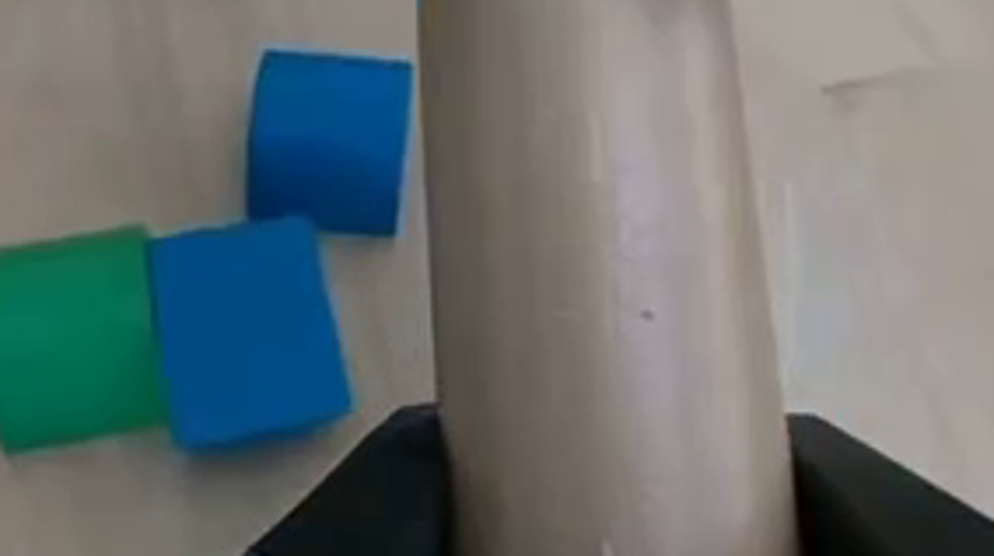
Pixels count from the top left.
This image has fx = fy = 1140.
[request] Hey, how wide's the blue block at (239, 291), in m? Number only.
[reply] 0.029
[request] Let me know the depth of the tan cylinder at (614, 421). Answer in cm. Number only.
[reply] 8.7
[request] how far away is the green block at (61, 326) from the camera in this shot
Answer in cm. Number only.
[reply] 18.9
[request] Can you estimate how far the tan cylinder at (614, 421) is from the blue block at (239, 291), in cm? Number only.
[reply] 12.1
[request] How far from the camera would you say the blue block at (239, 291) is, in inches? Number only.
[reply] 7.7
